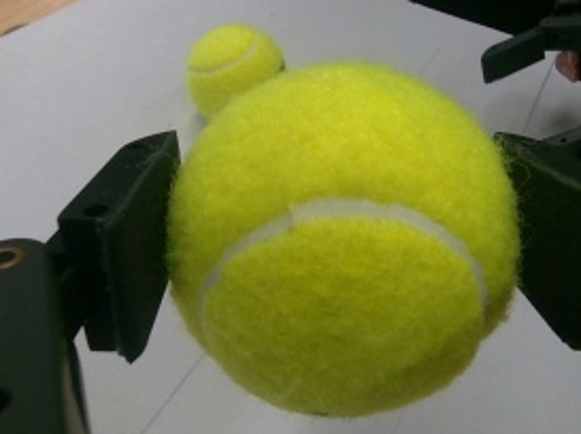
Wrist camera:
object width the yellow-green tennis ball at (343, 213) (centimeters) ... 6.5
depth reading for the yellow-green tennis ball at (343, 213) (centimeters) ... 7.2
